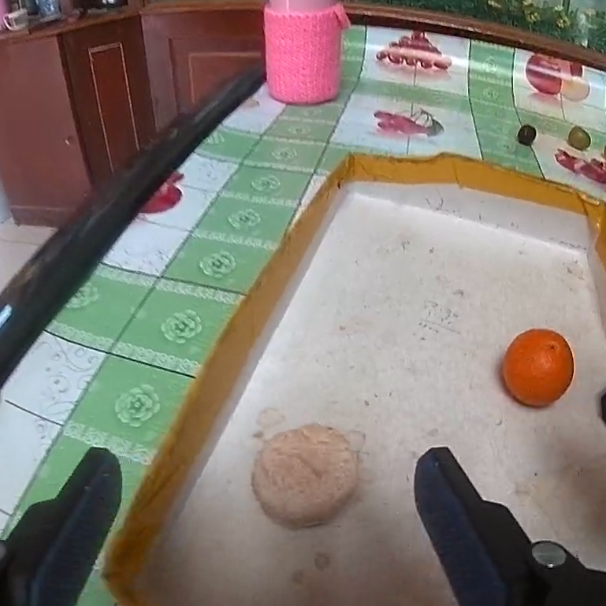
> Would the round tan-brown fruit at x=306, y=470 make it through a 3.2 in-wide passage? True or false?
true
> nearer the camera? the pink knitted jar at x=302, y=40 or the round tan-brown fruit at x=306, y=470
round tan-brown fruit
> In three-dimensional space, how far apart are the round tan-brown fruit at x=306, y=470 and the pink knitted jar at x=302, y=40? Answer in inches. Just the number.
15.7
